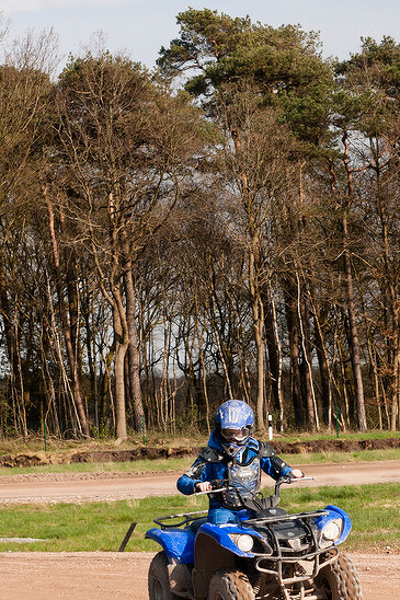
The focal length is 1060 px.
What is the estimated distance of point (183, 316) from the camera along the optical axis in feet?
191

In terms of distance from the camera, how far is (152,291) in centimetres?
5649

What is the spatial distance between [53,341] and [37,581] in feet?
126

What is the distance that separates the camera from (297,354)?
5370 centimetres

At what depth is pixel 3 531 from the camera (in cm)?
2308

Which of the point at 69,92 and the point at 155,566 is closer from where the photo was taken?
the point at 155,566

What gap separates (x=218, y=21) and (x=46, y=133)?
11.2 m

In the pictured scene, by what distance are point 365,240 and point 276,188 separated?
249 inches

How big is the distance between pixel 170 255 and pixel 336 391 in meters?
13.6

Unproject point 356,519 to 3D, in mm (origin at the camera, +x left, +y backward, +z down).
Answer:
(-3028, -20241, 4246)

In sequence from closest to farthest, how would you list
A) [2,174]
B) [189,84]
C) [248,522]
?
[248,522], [2,174], [189,84]

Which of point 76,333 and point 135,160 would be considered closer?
point 135,160

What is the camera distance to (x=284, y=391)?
207 feet

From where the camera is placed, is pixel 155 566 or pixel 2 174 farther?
pixel 2 174

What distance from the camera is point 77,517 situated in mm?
24536

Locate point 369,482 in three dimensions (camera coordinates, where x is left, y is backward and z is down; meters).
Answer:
(-4.47, -27.55, 4.80)

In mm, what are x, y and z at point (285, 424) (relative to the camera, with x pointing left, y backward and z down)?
(-4114, -50589, 5981)

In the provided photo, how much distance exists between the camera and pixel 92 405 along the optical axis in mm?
60828

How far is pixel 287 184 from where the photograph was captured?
47653 mm

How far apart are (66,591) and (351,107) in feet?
115

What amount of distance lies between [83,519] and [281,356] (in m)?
32.7

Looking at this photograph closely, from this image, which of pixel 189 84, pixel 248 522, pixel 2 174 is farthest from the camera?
pixel 189 84

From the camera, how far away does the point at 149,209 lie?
1767 inches
